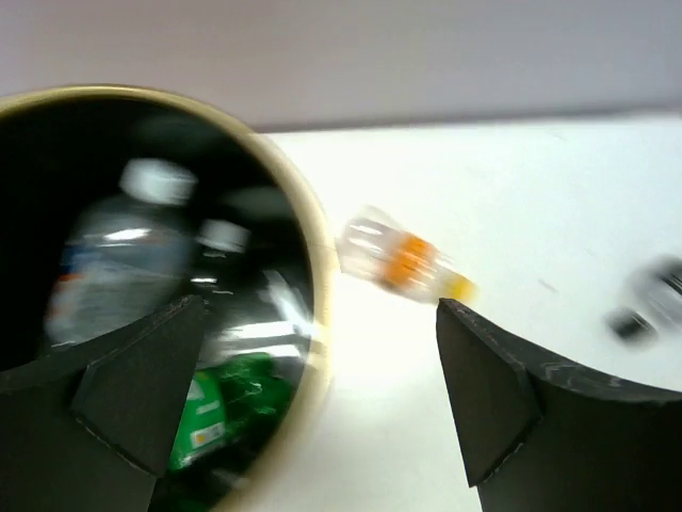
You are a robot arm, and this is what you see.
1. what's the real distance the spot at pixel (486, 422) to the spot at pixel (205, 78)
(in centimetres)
41.2
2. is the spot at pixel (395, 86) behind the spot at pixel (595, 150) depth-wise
No
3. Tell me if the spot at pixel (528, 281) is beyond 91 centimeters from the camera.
No
